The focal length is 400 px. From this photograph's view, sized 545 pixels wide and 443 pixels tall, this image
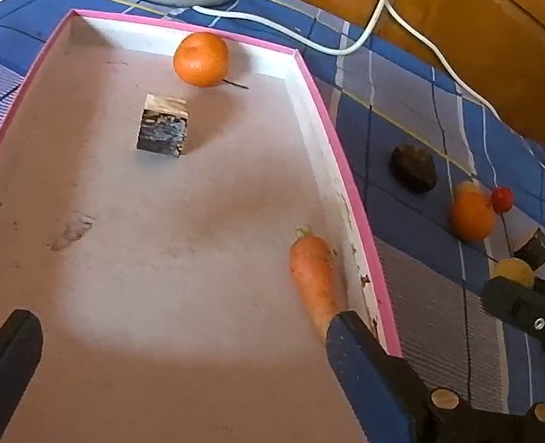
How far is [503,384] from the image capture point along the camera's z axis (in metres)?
0.220

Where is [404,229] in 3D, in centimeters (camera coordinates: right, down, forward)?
(9.2, 0.6, 26.8)

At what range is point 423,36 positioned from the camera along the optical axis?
17.62 inches

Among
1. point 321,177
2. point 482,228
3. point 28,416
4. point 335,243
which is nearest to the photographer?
point 28,416

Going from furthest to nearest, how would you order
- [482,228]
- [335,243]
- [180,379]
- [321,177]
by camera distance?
1. [482,228]
2. [321,177]
3. [335,243]
4. [180,379]

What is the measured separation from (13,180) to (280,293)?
0.144 m

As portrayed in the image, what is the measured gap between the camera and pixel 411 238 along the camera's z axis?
0.265 meters

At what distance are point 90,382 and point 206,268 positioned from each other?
75 mm

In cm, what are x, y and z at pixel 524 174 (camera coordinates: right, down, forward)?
(31.7, -5.0, 42.2)

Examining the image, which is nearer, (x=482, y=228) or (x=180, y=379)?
(x=180, y=379)

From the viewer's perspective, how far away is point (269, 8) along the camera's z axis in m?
0.421

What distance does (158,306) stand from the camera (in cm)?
16.3

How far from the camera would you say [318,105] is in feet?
0.857

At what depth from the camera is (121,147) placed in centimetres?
20.9

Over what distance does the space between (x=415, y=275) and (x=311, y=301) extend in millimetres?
95

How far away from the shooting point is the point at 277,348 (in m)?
0.173

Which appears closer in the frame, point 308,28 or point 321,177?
point 321,177

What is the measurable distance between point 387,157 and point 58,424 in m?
0.288

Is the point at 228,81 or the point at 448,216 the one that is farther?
the point at 448,216

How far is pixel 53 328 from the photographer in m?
0.138

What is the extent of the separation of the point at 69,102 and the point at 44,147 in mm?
44

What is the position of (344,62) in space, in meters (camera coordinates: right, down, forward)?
(0.082, -0.166, 0.400)

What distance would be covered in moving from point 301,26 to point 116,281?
37.0cm
